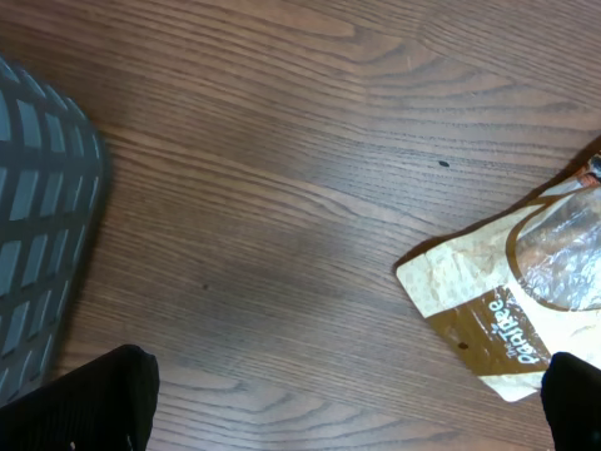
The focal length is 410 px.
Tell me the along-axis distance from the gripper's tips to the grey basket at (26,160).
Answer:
106 mm.
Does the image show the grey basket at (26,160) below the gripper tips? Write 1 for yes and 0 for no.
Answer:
0.
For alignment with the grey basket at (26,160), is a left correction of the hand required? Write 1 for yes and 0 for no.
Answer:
1
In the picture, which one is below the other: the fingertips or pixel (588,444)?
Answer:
Pixel (588,444).
